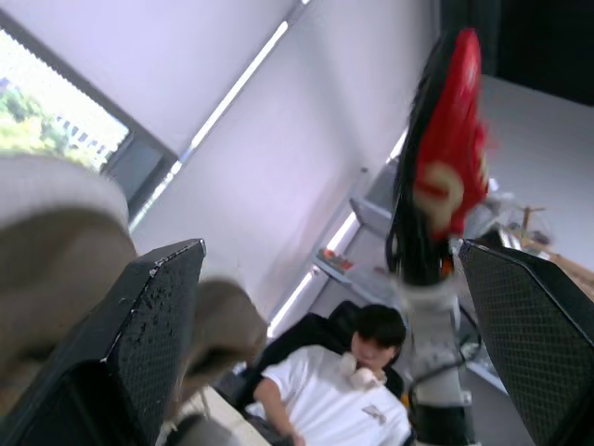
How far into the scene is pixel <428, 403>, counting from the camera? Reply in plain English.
Roughly 35.4 cm from the viewpoint.
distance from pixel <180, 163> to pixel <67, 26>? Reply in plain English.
Estimated: 47.3 cm.
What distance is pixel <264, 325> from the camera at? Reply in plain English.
About 26.8 cm.
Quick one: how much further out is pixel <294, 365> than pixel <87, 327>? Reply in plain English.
Approximately 119.4 cm.
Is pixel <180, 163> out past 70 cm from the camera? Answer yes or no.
Yes
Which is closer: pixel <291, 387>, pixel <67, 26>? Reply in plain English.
That's pixel <67, 26>.
